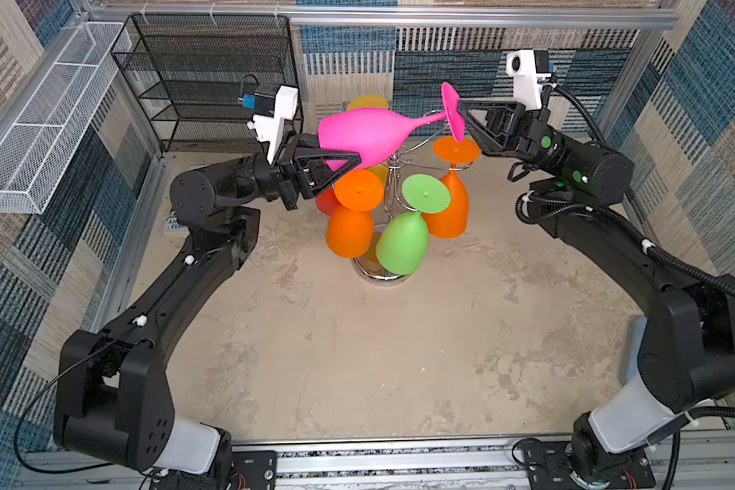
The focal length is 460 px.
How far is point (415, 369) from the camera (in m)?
0.86
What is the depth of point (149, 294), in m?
0.50
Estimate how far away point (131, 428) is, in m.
0.42
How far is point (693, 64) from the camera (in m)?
0.92
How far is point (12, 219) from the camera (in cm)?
75.6
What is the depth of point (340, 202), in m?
0.68
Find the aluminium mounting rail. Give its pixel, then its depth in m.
(329, 488), 0.741 m
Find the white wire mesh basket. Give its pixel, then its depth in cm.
(21, 176), 71.3 cm
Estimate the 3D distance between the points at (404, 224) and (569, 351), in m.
0.43
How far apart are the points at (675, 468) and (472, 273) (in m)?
0.45
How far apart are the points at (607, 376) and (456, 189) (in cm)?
45.4
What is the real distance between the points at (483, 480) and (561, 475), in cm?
12.3
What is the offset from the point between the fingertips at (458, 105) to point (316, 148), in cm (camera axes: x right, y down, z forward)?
-18.0, 5.5, -0.8
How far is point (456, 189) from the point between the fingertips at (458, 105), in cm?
23.3
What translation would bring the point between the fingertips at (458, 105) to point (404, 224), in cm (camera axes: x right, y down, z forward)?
-5.4, 16.6, 15.9
